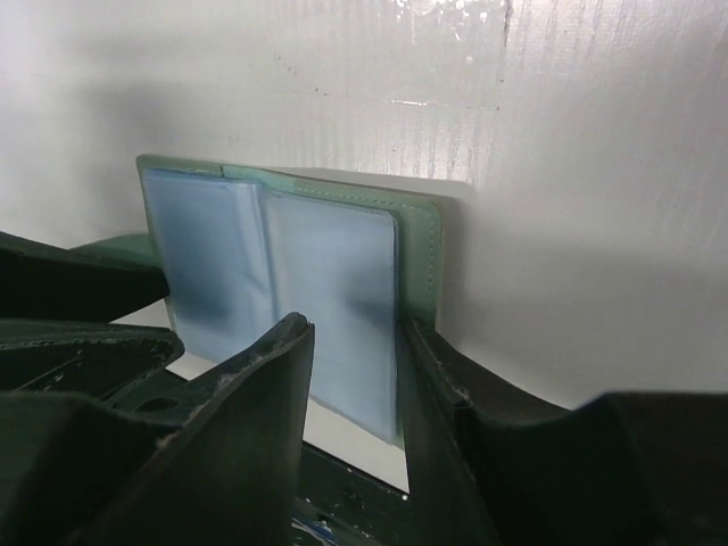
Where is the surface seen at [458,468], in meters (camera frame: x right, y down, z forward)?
(0.013, 0.026, 0.058)

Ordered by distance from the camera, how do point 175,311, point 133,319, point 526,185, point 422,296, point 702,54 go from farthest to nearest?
point 133,319, point 175,311, point 422,296, point 526,185, point 702,54

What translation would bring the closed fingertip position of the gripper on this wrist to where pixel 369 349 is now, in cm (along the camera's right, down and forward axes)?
(0.6, 1.1, 1.9)

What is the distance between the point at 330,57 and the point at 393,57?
0.074ft

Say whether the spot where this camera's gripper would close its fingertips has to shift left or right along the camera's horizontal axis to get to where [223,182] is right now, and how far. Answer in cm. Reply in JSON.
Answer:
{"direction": "left", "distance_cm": 5.3}

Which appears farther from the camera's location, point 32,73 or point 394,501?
point 32,73

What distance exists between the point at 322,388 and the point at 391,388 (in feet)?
0.123

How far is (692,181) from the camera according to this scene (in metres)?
0.107

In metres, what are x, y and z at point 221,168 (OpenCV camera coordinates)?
(-0.058, -0.042, 0.184)

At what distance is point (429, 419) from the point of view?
0.081 metres

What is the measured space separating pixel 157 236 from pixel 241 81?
0.092m

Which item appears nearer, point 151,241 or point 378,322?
point 378,322

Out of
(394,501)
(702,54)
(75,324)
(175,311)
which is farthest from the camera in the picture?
(175,311)

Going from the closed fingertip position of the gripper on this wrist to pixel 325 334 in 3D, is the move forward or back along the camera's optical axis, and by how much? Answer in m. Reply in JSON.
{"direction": "forward", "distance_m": 0.030}

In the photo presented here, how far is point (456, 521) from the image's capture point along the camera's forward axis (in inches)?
2.70

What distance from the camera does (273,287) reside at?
0.609 feet

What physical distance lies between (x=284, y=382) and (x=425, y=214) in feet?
0.225

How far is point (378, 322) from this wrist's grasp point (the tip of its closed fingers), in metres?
0.014

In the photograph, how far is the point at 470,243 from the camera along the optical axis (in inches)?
5.60

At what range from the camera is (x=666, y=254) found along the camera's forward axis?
115 millimetres

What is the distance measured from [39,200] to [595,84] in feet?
1.030

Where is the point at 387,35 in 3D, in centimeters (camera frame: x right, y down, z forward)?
(0.8, -6.9, 13.2)

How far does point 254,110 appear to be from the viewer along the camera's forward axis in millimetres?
167

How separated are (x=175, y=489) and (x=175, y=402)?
3.0 centimetres

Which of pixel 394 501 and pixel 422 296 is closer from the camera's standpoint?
pixel 422 296

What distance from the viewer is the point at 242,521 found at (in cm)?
7.0

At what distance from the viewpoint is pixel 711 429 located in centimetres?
3.2
